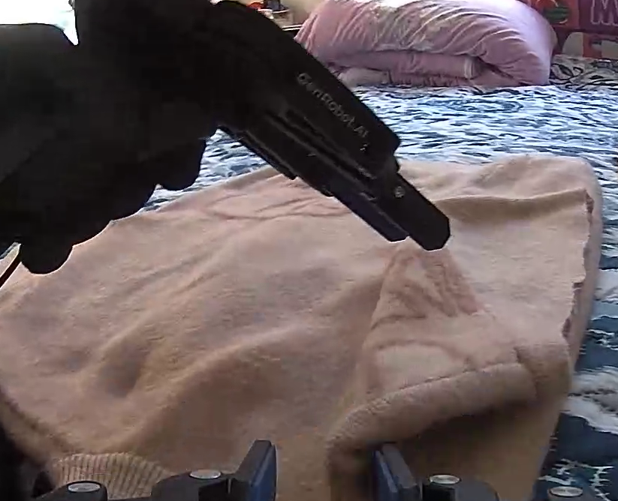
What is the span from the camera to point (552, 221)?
328 millimetres

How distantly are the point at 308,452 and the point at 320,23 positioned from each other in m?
1.40

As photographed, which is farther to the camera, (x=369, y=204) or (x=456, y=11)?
(x=456, y=11)

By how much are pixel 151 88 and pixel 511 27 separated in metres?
1.30

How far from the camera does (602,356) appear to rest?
23.7 cm

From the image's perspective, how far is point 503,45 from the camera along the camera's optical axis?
125.0 cm

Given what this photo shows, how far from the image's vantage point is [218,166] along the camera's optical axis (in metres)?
0.67

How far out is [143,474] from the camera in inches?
7.53

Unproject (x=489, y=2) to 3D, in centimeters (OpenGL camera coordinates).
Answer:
(46.6, 67.1, -133.2)

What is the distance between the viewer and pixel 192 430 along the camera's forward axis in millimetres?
211

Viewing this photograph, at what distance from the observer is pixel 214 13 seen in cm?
18.9

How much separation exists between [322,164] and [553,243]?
164 mm

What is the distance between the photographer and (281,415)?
21.5 cm

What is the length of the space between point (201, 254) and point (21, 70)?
0.20 metres

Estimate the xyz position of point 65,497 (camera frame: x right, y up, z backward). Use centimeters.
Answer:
(-4.0, -3.9, -7.8)

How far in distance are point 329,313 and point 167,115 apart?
0.13 metres

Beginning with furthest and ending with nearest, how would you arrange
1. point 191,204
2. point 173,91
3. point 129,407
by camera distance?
point 191,204 > point 129,407 > point 173,91

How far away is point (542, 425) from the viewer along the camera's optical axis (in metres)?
0.17

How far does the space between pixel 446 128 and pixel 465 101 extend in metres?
0.34

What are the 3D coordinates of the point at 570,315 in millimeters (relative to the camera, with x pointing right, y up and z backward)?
(115, -26, -227)

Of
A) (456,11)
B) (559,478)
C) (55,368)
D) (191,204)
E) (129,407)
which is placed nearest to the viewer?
(559,478)

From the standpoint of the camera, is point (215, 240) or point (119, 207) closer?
point (119, 207)

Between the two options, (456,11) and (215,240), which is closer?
(215,240)
